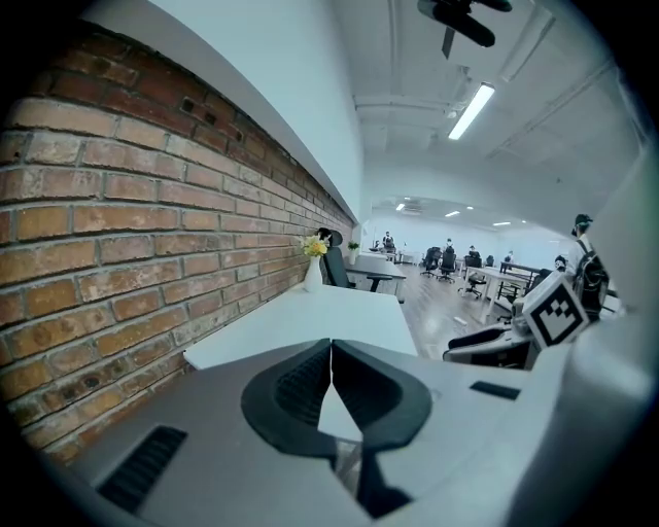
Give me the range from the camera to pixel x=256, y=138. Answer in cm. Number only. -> 44.9
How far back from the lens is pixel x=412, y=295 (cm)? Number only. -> 313.5
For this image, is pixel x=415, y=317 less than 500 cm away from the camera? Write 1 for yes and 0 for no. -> 1
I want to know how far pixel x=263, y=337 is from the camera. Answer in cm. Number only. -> 42.6
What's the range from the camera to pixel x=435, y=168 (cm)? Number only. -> 263.4
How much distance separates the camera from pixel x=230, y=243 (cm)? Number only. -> 44.5
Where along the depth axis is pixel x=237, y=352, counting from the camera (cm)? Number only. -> 34.4
